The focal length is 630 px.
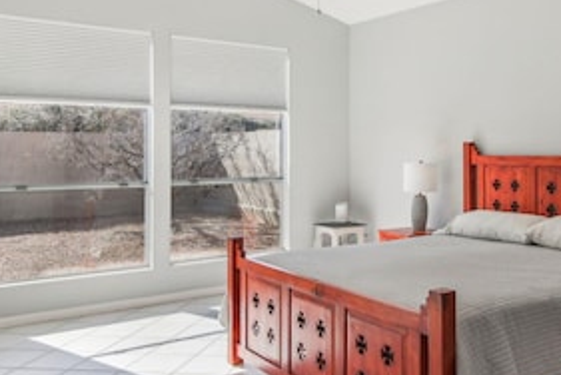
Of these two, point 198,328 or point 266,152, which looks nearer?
point 198,328

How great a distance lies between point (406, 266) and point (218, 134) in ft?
10.0

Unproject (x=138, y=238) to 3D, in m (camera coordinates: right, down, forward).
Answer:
(-1.15, 0.42, 5.81)

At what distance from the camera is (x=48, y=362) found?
4.37 meters

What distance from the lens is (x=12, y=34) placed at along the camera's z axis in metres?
5.20

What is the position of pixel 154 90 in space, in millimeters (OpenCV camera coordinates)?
(-1019, -835, 5649)

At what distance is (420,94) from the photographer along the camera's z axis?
220 inches

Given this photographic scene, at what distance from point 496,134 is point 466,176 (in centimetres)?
44

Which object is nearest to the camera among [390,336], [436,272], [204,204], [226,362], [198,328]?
[390,336]

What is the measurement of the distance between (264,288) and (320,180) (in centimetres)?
295

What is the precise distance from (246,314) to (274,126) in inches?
111

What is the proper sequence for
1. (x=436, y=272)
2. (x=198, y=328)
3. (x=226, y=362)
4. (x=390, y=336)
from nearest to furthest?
(x=390, y=336), (x=436, y=272), (x=226, y=362), (x=198, y=328)

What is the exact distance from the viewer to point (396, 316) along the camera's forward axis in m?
2.62

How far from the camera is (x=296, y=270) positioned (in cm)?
344

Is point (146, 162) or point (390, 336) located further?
point (146, 162)

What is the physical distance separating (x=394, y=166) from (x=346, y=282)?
302 centimetres

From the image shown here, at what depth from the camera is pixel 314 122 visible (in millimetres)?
6432

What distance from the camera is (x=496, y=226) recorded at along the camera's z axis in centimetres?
427

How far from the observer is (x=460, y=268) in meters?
3.36

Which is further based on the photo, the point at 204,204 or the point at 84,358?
the point at 204,204

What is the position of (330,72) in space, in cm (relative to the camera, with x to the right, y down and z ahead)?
(53, -119, 648)

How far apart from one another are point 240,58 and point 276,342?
325 cm

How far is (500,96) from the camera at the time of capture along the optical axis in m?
4.75
